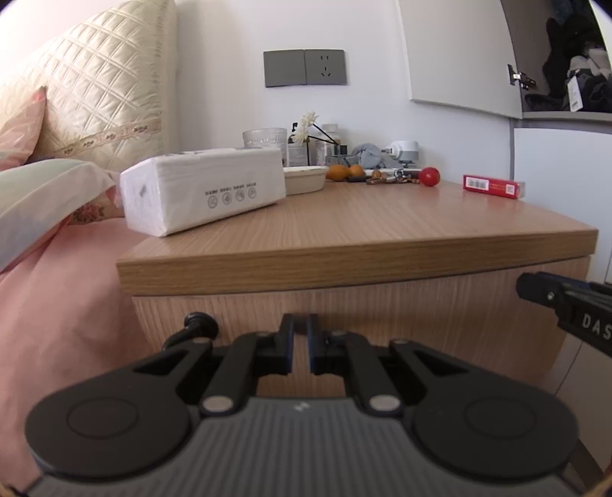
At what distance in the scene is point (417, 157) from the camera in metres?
0.52

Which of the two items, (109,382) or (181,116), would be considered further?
(181,116)

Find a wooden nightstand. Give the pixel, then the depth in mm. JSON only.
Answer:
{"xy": [383, 226], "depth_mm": 176}

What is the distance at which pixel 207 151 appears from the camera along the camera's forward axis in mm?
215

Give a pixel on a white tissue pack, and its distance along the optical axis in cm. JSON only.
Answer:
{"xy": [203, 187], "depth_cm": 19.9}

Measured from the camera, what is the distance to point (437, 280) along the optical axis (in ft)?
0.53

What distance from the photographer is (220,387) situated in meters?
0.07

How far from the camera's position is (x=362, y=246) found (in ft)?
0.49

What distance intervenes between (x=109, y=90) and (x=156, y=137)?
5.61 inches

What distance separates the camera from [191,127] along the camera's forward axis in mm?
521

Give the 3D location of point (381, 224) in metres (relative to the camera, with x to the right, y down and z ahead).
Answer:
(0.052, -0.020, 0.182)

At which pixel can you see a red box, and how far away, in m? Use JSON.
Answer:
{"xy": [492, 186], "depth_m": 0.301}

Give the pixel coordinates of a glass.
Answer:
(265, 140)

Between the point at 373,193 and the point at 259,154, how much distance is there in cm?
14.0

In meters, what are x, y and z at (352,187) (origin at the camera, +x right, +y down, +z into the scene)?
(0.066, -0.090, 0.377)

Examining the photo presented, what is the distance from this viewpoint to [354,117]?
543 mm

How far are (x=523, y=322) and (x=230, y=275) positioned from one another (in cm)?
22.6

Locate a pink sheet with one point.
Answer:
(57, 325)

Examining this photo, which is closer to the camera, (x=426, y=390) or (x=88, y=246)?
(x=426, y=390)

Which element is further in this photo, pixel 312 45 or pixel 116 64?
pixel 312 45

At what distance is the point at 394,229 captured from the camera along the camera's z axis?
0.554 feet

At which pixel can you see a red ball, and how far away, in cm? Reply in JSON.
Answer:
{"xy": [428, 176], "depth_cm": 36.7}

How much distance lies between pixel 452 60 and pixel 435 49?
0.05m
